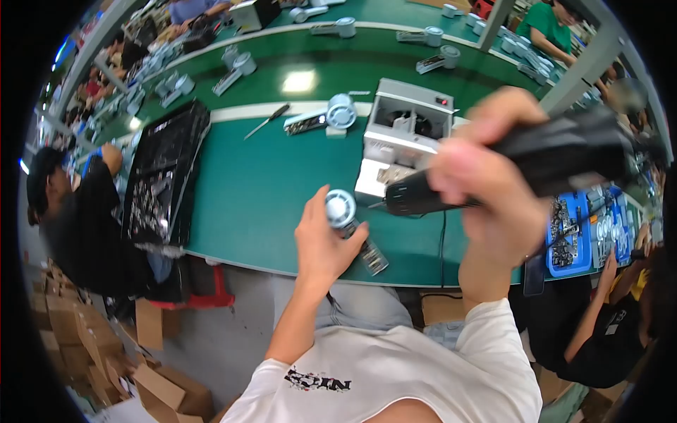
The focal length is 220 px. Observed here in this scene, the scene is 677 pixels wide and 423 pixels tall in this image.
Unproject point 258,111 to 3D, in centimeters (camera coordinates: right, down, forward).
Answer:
(-23.2, -25.8, 46.7)

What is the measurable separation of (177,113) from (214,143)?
0.22 meters

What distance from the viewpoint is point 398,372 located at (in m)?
0.26

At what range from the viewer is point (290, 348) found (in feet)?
1.06

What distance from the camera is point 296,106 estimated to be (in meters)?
0.47

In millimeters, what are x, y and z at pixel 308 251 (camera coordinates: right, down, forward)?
(-60, 53, 301)

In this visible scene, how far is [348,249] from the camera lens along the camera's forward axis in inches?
12.34

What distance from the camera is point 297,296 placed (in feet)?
1.01

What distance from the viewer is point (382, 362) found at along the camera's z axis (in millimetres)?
296

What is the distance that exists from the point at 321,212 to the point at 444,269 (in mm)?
244

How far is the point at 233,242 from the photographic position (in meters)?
0.40

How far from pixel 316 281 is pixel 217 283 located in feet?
3.16

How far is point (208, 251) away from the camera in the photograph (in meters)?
0.40

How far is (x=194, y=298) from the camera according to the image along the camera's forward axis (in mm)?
780

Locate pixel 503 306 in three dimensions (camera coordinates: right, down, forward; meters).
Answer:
(0.229, 0.139, 0.244)
